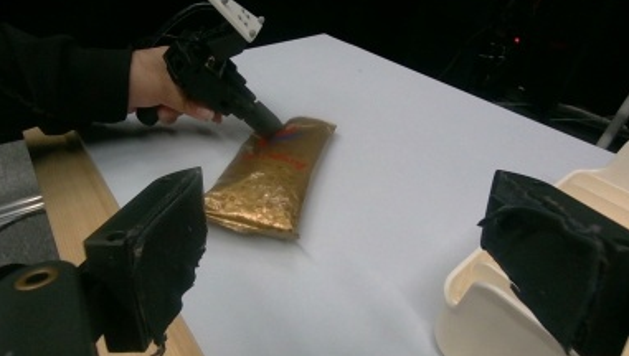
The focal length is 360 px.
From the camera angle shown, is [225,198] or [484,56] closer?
[225,198]

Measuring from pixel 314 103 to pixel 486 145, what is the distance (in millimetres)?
227

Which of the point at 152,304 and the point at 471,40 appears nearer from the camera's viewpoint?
the point at 152,304

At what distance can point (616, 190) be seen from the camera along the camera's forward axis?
28.0cm

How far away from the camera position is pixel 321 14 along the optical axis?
1577 mm

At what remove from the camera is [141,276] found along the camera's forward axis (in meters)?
0.064

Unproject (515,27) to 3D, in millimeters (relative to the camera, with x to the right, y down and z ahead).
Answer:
(1055, -792, 1874)

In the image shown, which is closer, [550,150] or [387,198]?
[387,198]

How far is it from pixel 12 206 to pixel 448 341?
1446 millimetres

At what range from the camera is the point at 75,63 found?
0.325 meters

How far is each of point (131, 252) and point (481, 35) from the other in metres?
1.731

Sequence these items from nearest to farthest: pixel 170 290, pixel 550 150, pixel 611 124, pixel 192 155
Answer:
pixel 170 290 < pixel 192 155 < pixel 550 150 < pixel 611 124

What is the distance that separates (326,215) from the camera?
12.83 inches

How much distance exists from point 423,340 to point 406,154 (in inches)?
8.73

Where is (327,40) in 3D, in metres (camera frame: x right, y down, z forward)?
(0.026, -0.276, 0.714)

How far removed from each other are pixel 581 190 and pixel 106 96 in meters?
0.426

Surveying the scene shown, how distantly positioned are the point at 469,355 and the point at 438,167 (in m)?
0.230

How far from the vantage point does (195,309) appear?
0.803 feet

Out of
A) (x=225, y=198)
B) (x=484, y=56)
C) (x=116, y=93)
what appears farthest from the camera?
(x=484, y=56)

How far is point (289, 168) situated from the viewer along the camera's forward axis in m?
0.333

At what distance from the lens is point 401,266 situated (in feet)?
0.935

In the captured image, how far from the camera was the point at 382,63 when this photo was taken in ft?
2.086

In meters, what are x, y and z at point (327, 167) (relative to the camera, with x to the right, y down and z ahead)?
(0.014, -0.011, 0.383)
